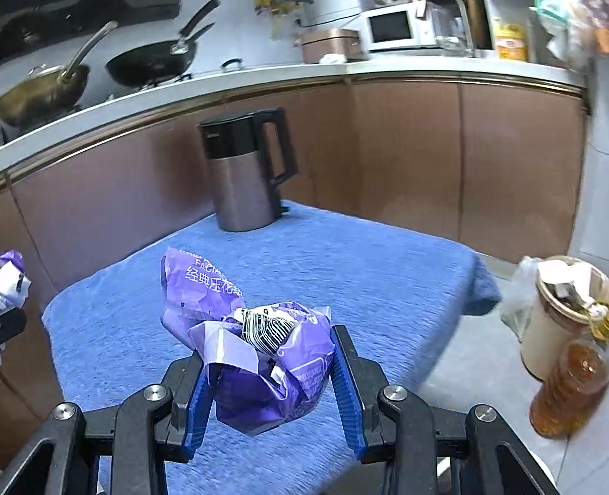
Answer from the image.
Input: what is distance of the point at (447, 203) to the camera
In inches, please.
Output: Approximately 42.7 in.
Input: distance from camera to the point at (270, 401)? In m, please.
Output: Estimated at 0.086 m.
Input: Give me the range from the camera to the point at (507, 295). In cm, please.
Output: I'd say 85.3 cm.
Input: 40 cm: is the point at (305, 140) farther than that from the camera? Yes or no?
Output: Yes
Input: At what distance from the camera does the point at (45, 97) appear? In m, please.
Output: Close to 0.524 m.
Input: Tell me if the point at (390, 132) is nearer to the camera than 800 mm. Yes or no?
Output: No
